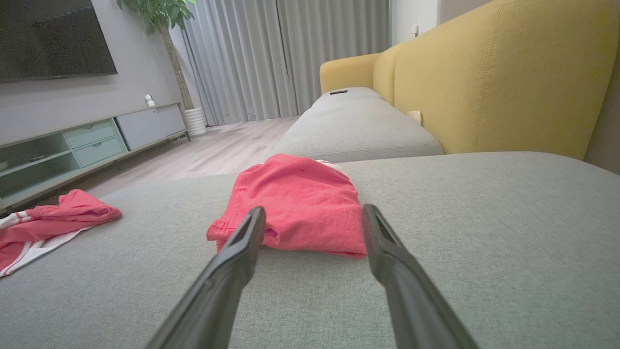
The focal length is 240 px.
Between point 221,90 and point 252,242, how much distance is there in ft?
14.63

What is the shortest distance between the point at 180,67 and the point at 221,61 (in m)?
0.71

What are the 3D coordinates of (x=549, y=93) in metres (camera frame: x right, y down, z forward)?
(0.544, -0.230, 0.517)

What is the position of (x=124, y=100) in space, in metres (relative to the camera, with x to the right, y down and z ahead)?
(-2.107, -1.066, 2.639)

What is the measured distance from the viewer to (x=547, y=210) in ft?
0.88

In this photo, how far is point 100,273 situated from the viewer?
0.942ft

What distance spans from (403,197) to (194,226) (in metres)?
0.30

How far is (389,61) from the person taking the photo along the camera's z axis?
5.440 feet

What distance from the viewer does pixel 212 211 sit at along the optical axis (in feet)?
1.22

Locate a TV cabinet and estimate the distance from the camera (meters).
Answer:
(73, 150), 1.769 meters

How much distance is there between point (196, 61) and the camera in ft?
12.35

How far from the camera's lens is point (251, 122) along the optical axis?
3952 millimetres

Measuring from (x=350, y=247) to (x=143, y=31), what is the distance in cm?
402.3

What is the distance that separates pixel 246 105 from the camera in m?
3.99

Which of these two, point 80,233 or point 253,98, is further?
point 253,98

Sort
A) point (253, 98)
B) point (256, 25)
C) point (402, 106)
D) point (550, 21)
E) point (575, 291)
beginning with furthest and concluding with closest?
point (253, 98) > point (256, 25) > point (402, 106) > point (550, 21) > point (575, 291)

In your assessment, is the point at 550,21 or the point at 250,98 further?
the point at 250,98

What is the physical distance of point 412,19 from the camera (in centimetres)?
212.1
